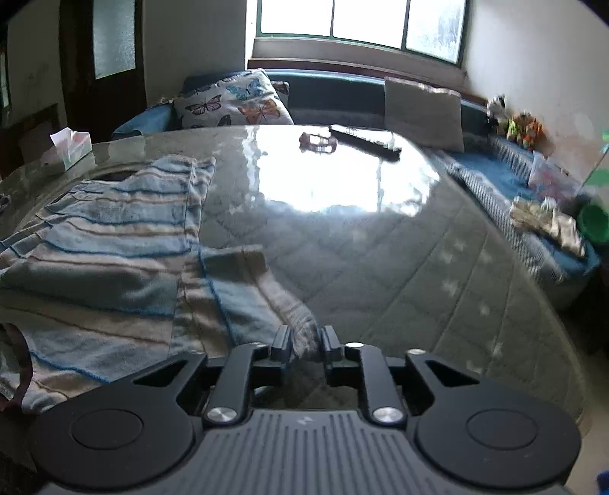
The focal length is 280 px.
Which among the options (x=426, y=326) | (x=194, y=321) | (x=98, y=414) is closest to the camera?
(x=98, y=414)

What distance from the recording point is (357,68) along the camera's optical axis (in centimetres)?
187.5

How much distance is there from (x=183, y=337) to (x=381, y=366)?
0.490 ft

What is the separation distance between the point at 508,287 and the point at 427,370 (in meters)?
0.263

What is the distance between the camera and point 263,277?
0.229 metres

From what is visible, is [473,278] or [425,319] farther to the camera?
[473,278]

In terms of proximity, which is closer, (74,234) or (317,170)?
(74,234)

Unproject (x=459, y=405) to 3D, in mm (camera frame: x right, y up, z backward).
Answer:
(37, -34, -55)

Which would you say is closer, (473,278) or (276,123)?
(473,278)

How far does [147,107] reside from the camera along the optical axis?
1666 mm

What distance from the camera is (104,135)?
1834mm

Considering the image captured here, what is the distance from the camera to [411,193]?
15.43 inches

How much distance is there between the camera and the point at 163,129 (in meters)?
1.320

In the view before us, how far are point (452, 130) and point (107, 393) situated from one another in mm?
2141

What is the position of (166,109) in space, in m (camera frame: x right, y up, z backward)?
(-0.829, 0.926, -1.358)

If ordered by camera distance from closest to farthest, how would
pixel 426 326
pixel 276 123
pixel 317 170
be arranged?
1. pixel 426 326
2. pixel 317 170
3. pixel 276 123

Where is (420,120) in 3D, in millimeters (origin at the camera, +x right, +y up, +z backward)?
(783, 980, -1627)

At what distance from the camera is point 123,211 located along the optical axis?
0.944 feet

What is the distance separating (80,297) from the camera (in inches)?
7.69

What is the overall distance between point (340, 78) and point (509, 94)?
1.439 metres

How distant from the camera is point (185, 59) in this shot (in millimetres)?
1485

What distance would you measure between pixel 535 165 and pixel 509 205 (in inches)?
19.85

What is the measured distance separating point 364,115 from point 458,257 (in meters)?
1.777
